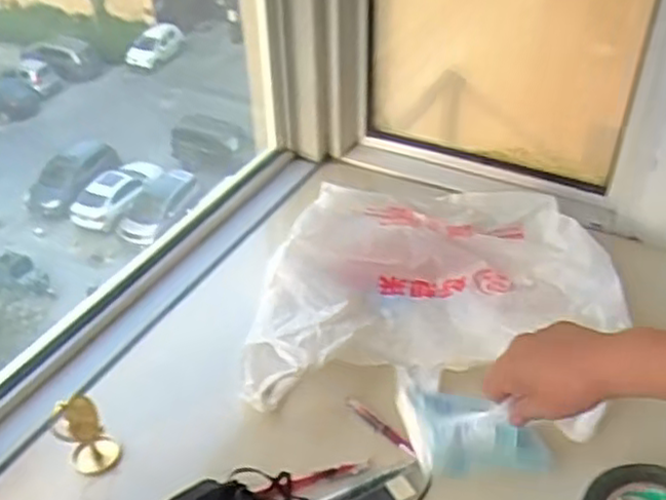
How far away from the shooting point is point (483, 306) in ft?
2.775

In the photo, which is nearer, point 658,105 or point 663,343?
point 663,343

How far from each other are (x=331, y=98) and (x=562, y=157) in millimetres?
1215

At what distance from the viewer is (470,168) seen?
1.077m

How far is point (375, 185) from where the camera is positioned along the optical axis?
1119 mm

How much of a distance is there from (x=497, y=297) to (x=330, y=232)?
0.233 meters

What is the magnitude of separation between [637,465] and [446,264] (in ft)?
1.094

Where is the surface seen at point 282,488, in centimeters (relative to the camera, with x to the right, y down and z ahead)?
(-4.8, 22.4, 68.8)

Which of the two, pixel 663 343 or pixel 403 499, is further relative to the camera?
pixel 403 499

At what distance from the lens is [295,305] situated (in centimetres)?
87.4

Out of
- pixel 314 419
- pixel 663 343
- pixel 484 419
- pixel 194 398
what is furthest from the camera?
pixel 194 398

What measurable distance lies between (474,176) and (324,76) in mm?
253

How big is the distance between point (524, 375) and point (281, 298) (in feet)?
1.236

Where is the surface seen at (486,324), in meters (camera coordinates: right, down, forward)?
(0.172, 0.084, 0.827)

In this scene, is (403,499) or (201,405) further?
(201,405)

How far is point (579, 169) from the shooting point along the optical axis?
218.5 cm

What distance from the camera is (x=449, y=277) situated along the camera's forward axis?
2.956ft

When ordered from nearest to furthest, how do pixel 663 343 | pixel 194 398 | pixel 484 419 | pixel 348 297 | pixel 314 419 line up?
pixel 663 343
pixel 484 419
pixel 314 419
pixel 348 297
pixel 194 398

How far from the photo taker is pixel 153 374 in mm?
934

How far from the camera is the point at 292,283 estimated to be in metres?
0.878

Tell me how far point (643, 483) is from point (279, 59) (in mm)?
698

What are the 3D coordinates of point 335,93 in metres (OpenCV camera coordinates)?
(0.003, -0.223, 1.086)

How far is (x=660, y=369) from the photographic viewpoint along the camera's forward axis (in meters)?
0.506
